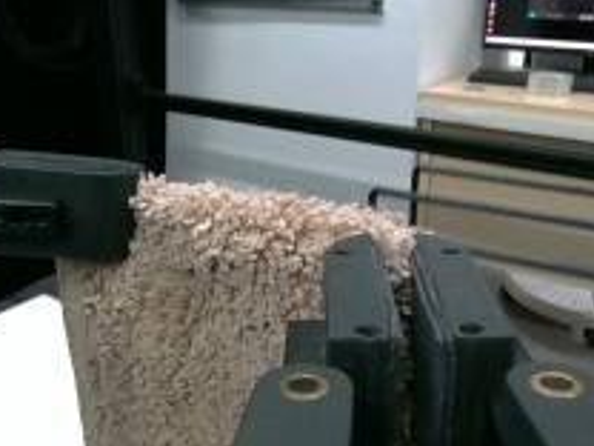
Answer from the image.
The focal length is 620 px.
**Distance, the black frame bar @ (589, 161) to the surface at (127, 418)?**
100.2 cm.

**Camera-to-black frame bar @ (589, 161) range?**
100.6 cm.

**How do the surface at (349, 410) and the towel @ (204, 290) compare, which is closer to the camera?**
The surface at (349, 410).

